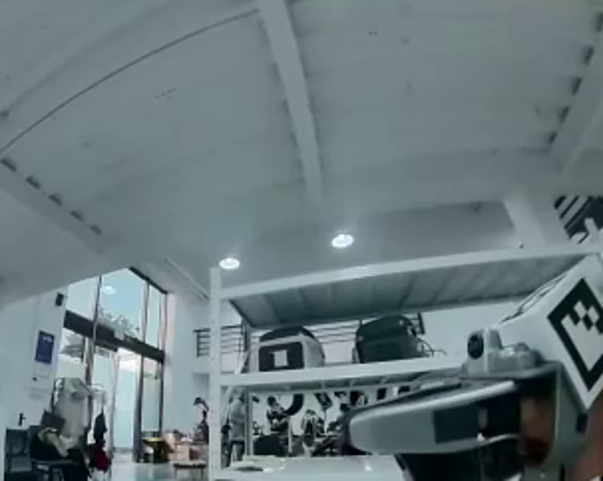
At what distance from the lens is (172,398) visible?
532.5 centimetres

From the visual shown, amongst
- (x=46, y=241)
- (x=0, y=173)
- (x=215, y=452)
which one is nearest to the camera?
(x=215, y=452)

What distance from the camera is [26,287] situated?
259.5 cm

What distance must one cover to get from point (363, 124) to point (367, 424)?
218.0 centimetres

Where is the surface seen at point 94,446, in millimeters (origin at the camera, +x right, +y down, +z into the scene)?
(-3123, 3132, 3160)

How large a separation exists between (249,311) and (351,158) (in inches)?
53.18

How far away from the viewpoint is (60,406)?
293.5 centimetres

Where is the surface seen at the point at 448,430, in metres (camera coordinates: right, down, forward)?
(0.087, 0.094, 0.144)

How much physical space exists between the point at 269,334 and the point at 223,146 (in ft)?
4.305

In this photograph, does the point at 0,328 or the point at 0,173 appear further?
the point at 0,328

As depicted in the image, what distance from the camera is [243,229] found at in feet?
8.271

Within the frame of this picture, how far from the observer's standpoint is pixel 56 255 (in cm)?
257.9

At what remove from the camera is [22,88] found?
50.83 inches

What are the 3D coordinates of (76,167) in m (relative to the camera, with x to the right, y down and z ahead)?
(-1.559, -0.644, 1.865)

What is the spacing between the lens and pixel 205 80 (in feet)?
5.497

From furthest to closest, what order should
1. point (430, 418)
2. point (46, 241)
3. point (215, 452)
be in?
point (46, 241)
point (215, 452)
point (430, 418)

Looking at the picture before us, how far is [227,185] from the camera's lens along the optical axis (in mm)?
2394

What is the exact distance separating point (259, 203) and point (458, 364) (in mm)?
1850

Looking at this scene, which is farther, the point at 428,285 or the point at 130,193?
the point at 130,193

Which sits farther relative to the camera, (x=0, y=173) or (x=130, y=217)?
(x=130, y=217)

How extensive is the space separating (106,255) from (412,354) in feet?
8.762

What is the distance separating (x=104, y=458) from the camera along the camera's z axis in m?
3.170

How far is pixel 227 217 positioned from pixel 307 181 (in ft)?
2.456
